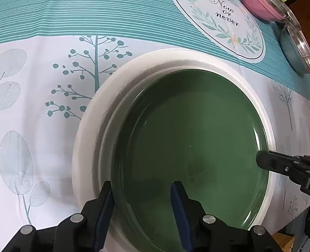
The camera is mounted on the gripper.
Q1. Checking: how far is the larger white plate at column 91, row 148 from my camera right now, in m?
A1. Looks like 0.112 metres.

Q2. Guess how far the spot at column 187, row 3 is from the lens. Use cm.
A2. 20.0 centimetres, roughly.

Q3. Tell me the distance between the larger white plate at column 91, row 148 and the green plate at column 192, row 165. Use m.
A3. My estimate is 0.085 metres.

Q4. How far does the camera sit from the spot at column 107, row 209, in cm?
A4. Maybe 8.8 centimetres.

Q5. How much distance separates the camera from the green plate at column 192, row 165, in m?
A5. Approximately 0.145 metres.

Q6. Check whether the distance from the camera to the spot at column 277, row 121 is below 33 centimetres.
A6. Yep.

